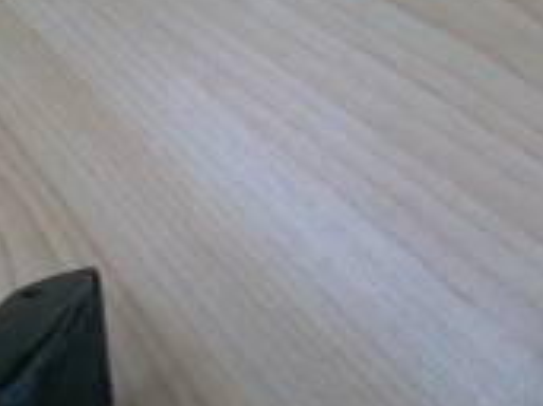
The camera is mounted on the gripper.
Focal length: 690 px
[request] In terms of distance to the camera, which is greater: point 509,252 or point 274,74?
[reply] point 274,74
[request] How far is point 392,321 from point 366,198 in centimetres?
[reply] 2.4
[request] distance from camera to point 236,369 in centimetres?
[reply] 10.4
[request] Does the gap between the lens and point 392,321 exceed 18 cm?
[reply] Nope
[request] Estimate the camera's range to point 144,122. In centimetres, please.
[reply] 13.2
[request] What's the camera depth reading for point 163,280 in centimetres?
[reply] 11.3
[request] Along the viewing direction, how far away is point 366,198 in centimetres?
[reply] 12.0
